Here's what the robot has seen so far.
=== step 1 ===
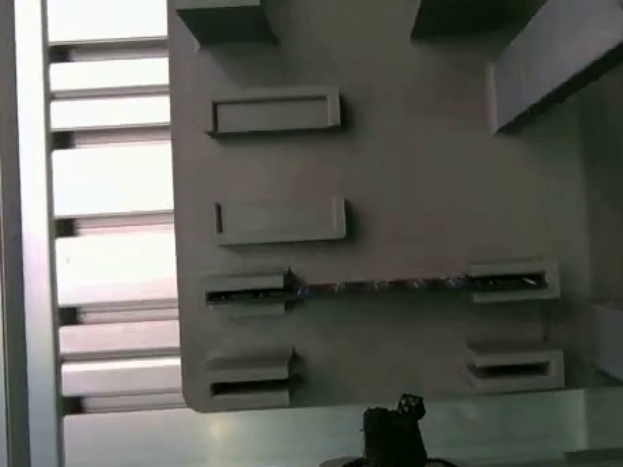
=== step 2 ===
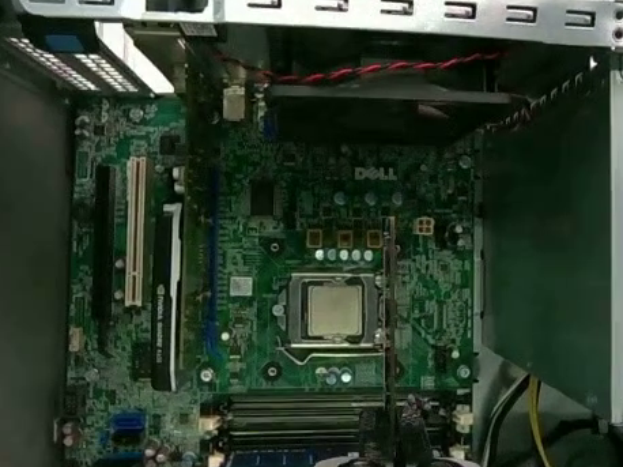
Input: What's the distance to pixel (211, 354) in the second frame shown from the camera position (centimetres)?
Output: Along the camera's viewing axis, pixel (211, 354) in the second frame shown is 33 cm out.
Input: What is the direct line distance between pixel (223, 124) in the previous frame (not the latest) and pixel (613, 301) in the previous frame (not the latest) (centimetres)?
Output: The Euclidean distance from pixel (223, 124) in the previous frame (not the latest) to pixel (613, 301) in the previous frame (not the latest) measures 19 cm.
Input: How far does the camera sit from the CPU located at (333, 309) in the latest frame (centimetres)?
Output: The CPU located at (333, 309) in the latest frame lies at roughly 33 cm from the camera.
